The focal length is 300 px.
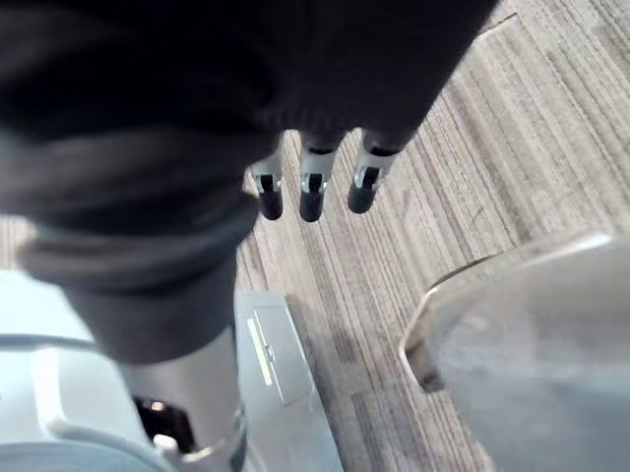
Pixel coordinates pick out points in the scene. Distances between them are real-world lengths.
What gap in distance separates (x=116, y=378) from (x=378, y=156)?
10.84 inches

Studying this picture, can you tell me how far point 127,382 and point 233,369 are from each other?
0.079 feet

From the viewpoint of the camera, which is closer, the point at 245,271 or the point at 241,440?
the point at 241,440

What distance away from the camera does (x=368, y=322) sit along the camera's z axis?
0.487m

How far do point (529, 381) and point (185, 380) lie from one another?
255mm

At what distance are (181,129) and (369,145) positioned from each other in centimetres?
9.7

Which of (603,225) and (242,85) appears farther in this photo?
(603,225)

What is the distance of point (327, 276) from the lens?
21.22 inches

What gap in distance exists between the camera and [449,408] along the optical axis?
415mm

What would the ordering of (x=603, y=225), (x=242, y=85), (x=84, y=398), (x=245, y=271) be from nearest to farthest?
(x=242, y=85) → (x=84, y=398) → (x=603, y=225) → (x=245, y=271)

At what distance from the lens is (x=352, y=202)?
192mm

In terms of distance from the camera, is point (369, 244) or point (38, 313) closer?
point (38, 313)

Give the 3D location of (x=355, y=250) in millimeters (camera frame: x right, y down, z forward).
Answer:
(86, 5, 513)

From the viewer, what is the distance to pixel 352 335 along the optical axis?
49.9cm

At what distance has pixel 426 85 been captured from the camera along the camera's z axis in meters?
0.060

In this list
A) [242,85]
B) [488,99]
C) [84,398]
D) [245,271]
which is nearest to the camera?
[242,85]

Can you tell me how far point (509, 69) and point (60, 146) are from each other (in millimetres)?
549

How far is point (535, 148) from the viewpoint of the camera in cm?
39.0

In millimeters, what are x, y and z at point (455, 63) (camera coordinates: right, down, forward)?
(31, -38, 61)

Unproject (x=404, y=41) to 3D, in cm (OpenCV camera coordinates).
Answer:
(1.6, -3.3, 4.8)

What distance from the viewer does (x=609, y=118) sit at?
35.2cm

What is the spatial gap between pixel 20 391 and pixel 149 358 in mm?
232

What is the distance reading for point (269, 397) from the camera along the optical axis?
0.374 m
